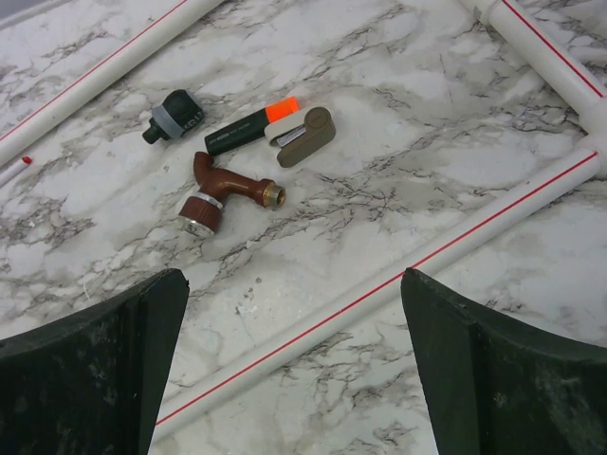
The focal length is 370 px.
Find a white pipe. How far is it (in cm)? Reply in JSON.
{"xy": [580, 166], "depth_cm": 28.9}
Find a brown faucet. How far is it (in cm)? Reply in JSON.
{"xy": [201, 210], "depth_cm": 34.6}
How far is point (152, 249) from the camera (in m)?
0.391
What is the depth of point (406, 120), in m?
0.354
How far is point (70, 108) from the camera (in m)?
0.449
